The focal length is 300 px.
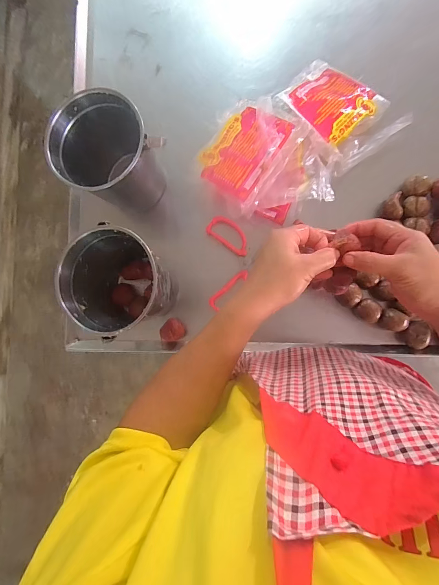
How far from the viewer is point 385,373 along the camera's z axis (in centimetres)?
32.8

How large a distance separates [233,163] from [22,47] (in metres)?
1.783

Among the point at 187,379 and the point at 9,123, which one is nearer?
the point at 187,379

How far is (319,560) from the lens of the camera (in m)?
0.147

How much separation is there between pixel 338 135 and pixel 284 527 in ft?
1.570

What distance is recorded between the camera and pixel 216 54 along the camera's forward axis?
50.2 centimetres

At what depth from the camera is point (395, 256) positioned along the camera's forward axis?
0.933 feet

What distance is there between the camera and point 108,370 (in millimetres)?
1293

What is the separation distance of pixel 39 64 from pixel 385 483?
6.782 ft

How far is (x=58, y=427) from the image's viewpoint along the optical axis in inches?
52.41

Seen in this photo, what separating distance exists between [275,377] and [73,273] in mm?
294

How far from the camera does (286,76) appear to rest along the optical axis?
483 mm

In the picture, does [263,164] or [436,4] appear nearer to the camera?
[263,164]

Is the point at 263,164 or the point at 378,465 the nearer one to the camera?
the point at 378,465

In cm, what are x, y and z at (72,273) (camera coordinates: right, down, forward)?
(-19.7, -2.5, 39.6)

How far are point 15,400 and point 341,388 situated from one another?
1.579m

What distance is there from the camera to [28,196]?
4.749 feet

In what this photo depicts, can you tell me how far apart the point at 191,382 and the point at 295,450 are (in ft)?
0.397

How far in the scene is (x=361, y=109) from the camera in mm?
443

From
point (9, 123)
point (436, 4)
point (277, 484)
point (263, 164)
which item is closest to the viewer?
point (277, 484)

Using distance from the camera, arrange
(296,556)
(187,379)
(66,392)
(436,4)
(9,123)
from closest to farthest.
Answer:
(296,556)
(187,379)
(436,4)
(66,392)
(9,123)

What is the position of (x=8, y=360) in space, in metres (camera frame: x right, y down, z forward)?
(-0.985, 0.316, 1.377)

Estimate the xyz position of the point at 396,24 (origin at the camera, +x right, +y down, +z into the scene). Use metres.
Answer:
(0.288, -0.435, 0.479)
